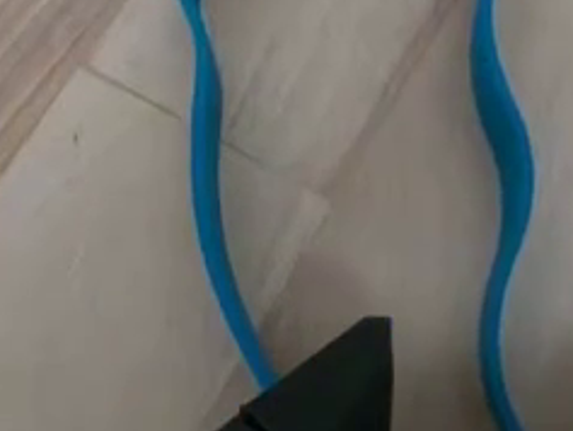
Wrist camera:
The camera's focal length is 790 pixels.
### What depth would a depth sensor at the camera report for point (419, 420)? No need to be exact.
Approx. 0.11 metres

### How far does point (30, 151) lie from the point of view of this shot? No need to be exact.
Approx. 0.13 metres

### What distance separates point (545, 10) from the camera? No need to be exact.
Approx. 0.13 metres

